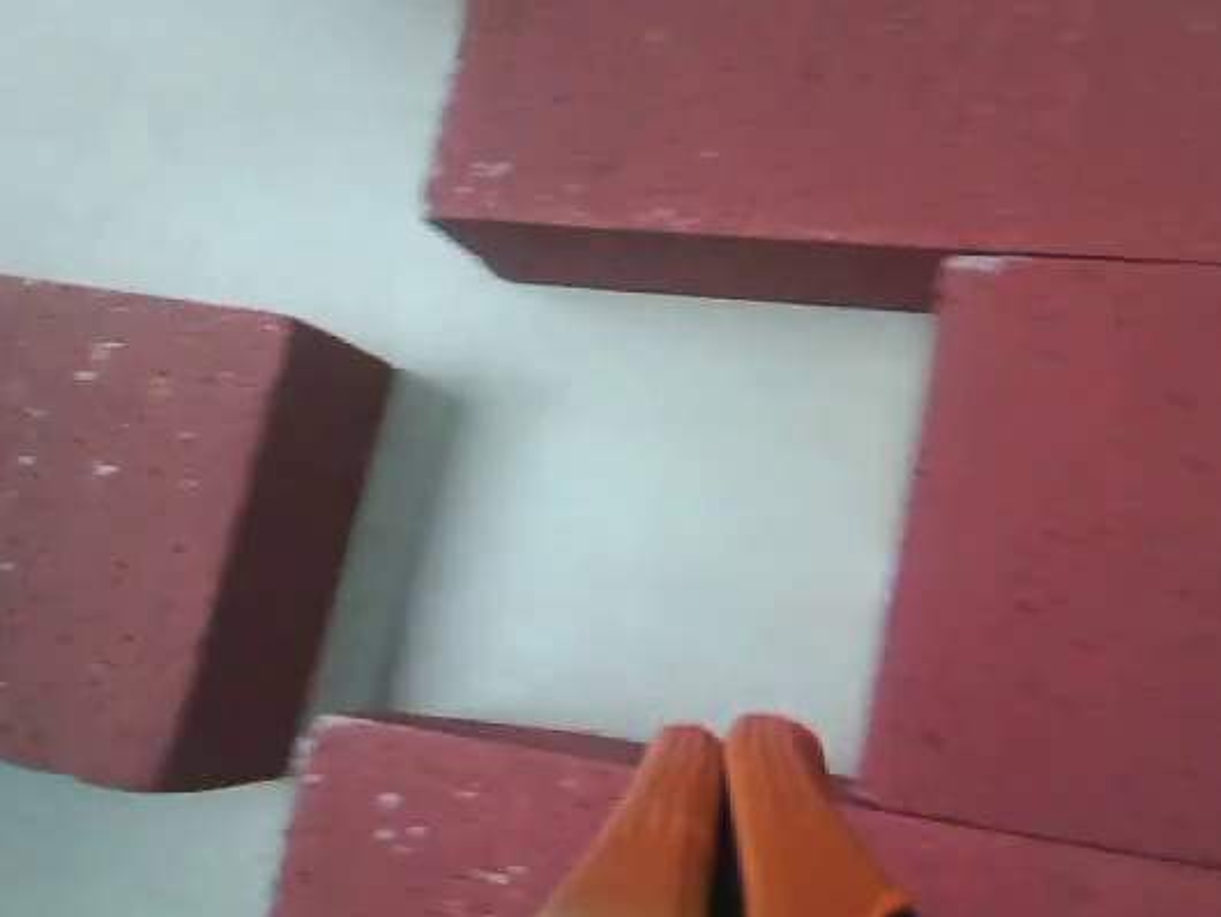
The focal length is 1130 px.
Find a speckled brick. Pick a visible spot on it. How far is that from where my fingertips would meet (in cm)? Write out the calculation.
Where the fingertips would meet: at (728, 807), depth ≈ 12.0 cm
Speckled brick: at (187, 443), depth ≈ 27.9 cm
Ahead = object depth - fingertip depth = 27.9 - 12.0 = 15.9 cm
Right of the fingertips ≈ -13.2 cm
Down from the fingertips ≈ -4.7 cm
Distance = √(ahead² + right² + down²) = √(15.9² + (-13.2)² + (-4.7)²) = 21.2 cm
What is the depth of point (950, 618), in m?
0.232
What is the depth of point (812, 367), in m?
0.295
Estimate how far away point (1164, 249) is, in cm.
23.3
